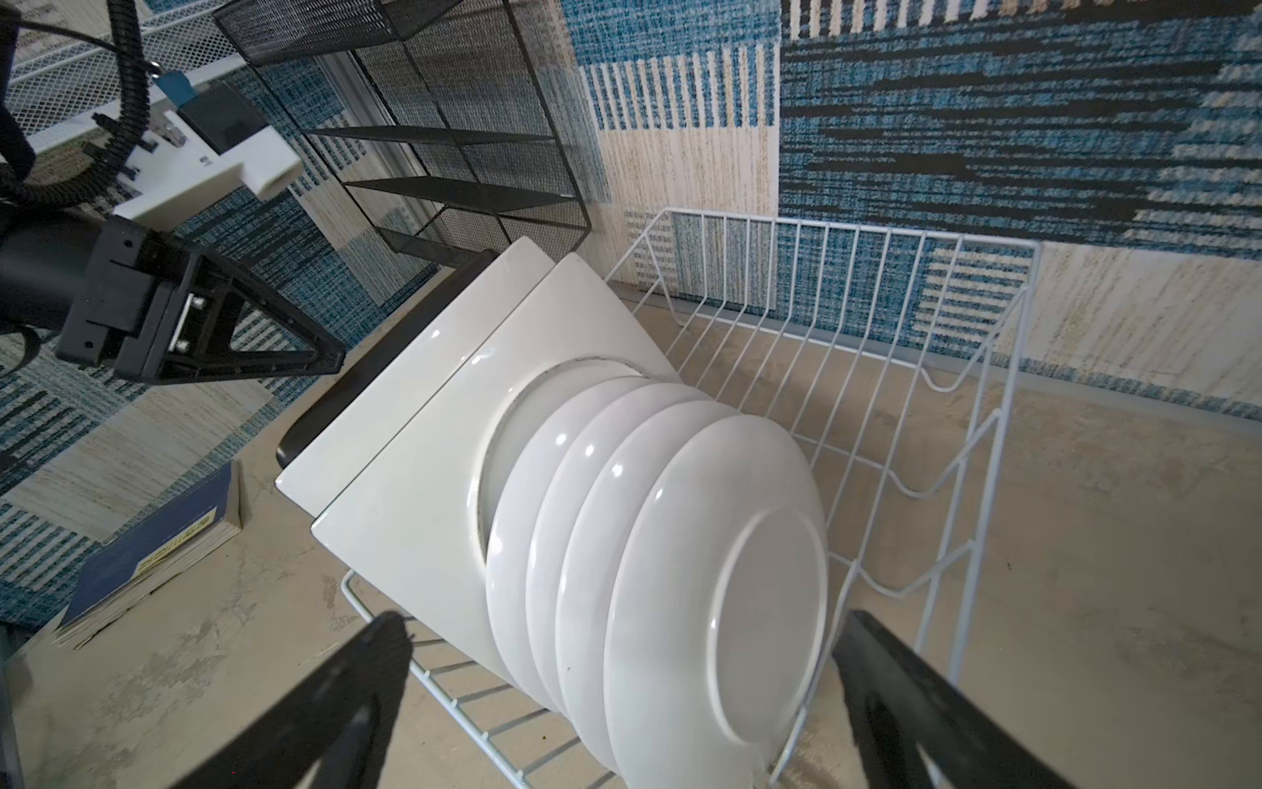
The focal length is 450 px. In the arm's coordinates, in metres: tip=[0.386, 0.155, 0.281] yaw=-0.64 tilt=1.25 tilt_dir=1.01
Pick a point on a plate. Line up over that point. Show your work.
Plate: pixel (720, 584)
Where the gripper would land: (702, 754)
Error right in the picture ≈ 0.020 m
Error up in the picture ≈ 0.054 m
Picture right, in the arm's axes = (cos(yaw), sin(yaw)) = (cos(-0.64), sin(-0.64)) = (0.802, -0.597)
Picture up, in the arm's axes = (-sin(yaw), cos(yaw)) = (0.597, 0.802)
Move = error right × picture right + error up × picture up = 0.020 × (0.802, -0.597) + 0.054 × (0.597, 0.802) = (0.048, 0.031) m
Goal = tip + move = (0.386, 0.155) + (0.048, 0.031) = (0.434, 0.186) m
Length of the move = √(0.048² + 0.031²) = 0.057 m
Lined up before the move (within 0.02 m)? 0.057 ≥ 0.02, so no
